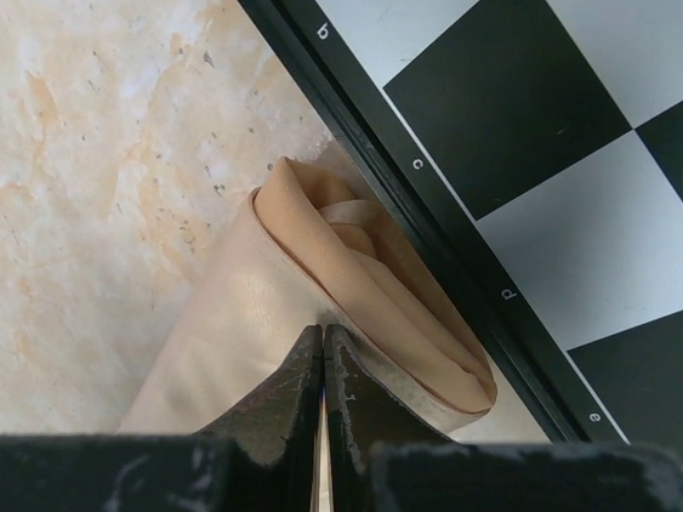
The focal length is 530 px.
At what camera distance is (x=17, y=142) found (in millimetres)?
222

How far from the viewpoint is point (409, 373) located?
136 mm

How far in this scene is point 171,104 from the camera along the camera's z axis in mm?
172

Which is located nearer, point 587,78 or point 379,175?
point 587,78

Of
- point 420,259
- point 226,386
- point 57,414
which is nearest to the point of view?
point 420,259

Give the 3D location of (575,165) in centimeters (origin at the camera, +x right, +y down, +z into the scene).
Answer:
(4.5, -1.7, 10.1)

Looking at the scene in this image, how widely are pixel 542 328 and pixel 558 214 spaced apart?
27 mm

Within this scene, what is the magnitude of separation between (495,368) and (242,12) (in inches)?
4.82

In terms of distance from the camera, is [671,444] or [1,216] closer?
[671,444]

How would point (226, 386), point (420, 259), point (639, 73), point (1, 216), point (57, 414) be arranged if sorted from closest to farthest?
point (639, 73)
point (420, 259)
point (226, 386)
point (1, 216)
point (57, 414)

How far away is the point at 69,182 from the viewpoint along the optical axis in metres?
0.21

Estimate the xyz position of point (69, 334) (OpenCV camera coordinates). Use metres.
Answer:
(-0.139, 0.040, 0.266)

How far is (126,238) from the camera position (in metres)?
0.21

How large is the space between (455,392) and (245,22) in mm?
115

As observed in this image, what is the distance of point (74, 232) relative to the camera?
22.7 centimetres

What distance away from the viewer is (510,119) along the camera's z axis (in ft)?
0.34

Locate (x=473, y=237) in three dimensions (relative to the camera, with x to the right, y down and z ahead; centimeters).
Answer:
(2.9, -0.4, 11.7)

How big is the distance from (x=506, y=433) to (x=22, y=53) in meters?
0.22

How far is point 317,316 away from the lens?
0.467ft

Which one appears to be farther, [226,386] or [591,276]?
[226,386]

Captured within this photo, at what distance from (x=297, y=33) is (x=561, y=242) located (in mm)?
73

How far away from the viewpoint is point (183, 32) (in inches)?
6.23

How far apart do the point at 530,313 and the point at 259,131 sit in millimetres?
94
